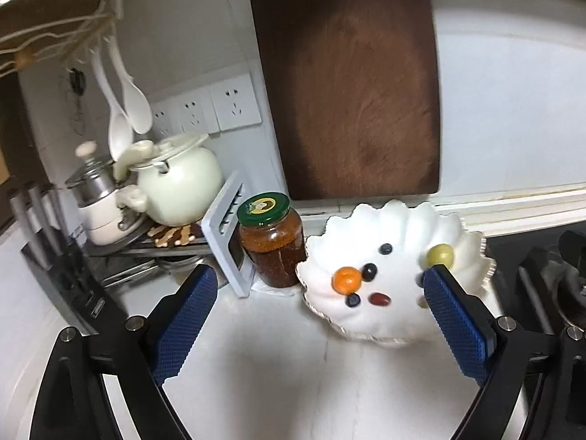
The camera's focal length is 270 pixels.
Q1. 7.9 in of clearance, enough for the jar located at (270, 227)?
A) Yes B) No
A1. A

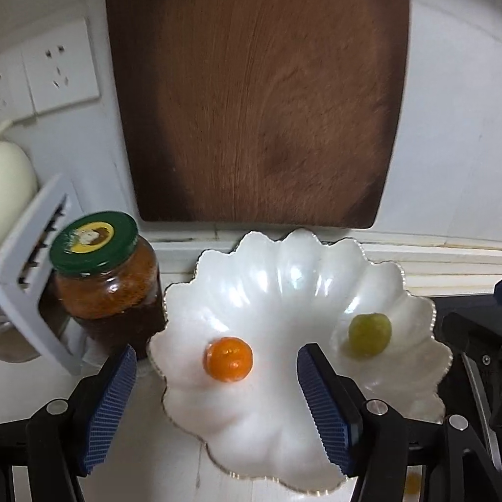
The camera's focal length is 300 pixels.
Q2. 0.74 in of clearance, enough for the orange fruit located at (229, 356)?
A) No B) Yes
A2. A

